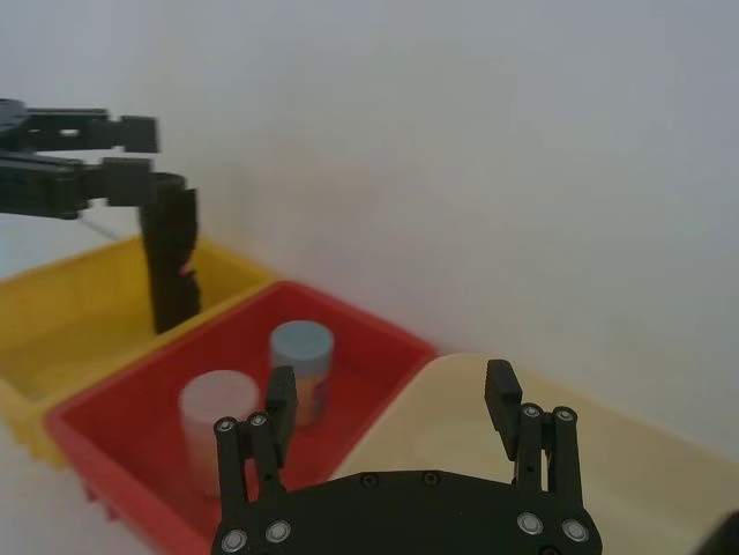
what depth is the spot at (553, 216) at
Report lengths in cm. No need to be exact. Use a full sentence.
Seen from the camera, the spot at (553, 216) lies at a depth of 33 cm.
I'd like the distance from the camera to the spot at (502, 407). Report lengths in cm. No need to be exact. Use a full sentence.
Seen from the camera, the spot at (502, 407) lies at a depth of 15 cm.
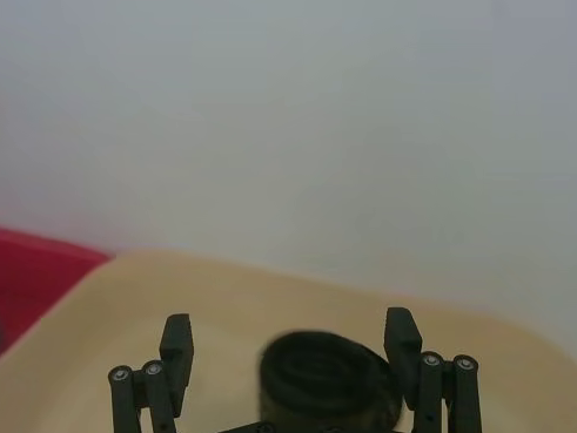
what depth is the spot at (455, 224) at
Report lengths in cm. No need to be exact. Use a full sentence.
Seen from the camera, the spot at (455, 224) lies at a depth of 32 cm.
I'd like the distance from the camera to the spot at (430, 22). Report lengths in cm. No need to be exact. Use a full sentence.
Seen from the camera, the spot at (430, 22) lies at a depth of 27 cm.
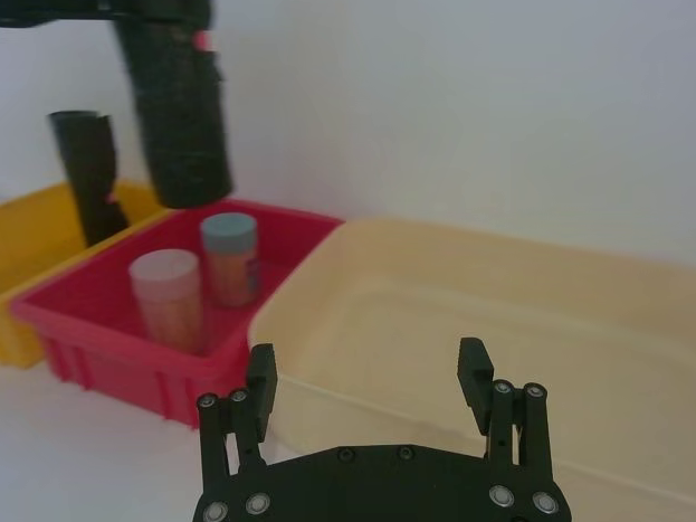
what depth is the spot at (238, 307) at
Report lengths in cm. No need to be exact. Use a full sentence.
Seen from the camera, the spot at (238, 307) lies at a depth of 43 cm.
I'd like the distance from the camera to the spot at (317, 292). Report lengths in cm. No need to be exact. Use a full sentence.
Seen from the camera, the spot at (317, 292) lies at a depth of 39 cm.
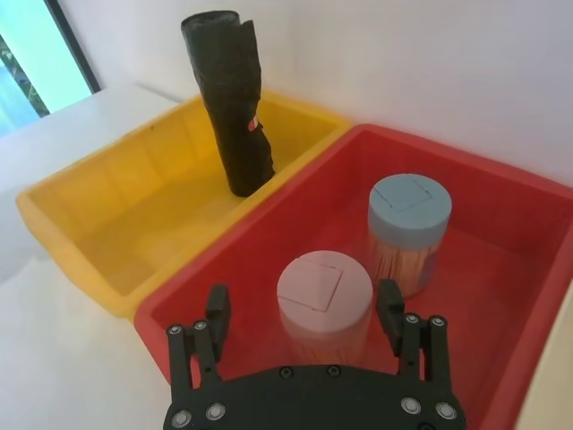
what depth is the spot at (429, 323) at
Report lengths in cm. No need to be exact. Use a full sentence.
Seen from the camera, the spot at (429, 323) lies at a depth of 14 cm.
I'd like the distance from the camera to the spot at (278, 82). Report lengths in cm. No need to be exact. Use a full sentence.
Seen from the camera, the spot at (278, 82) lies at a depth of 36 cm.
